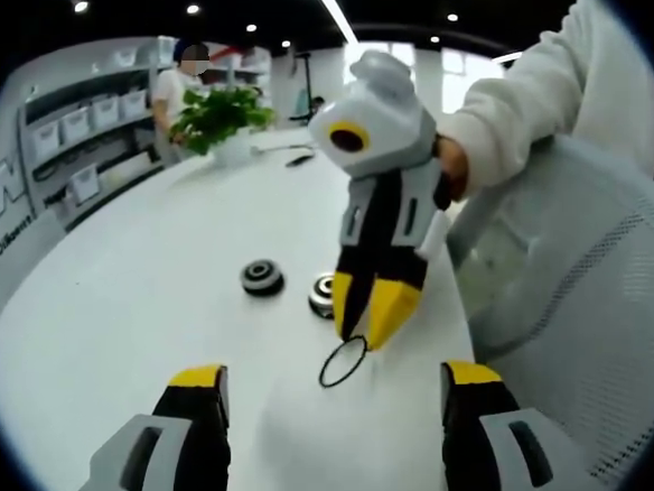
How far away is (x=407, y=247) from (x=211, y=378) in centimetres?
12.8

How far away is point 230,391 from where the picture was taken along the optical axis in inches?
5.53

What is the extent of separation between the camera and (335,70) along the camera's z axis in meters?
3.822

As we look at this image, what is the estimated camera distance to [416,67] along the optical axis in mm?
3472

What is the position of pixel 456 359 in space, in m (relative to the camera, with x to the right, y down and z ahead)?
(0.101, 0.088, 0.150)

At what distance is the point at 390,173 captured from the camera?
17.1 centimetres

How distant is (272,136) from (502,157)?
143.1cm

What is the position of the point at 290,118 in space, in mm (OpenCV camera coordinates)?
(-316, -1101, 1835)

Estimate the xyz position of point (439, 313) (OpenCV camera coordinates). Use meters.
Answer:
(0.102, 0.060, 0.192)

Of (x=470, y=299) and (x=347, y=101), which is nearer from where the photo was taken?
(x=347, y=101)

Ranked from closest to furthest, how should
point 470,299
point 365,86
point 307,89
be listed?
point 365,86
point 470,299
point 307,89

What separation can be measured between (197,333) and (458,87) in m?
5.325

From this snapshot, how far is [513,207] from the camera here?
0.205m

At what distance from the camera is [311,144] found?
3.116 ft

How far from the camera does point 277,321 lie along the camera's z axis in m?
0.199

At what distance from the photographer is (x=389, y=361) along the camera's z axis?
0.522 ft

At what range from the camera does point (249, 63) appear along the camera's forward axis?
2.981m

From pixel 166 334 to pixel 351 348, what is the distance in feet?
0.581

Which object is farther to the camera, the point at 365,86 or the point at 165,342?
the point at 165,342

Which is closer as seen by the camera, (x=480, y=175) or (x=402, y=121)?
(x=402, y=121)

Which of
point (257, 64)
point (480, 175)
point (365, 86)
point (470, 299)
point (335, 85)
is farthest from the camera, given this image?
point (335, 85)

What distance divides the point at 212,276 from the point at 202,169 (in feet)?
2.322

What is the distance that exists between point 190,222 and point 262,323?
0.297 meters
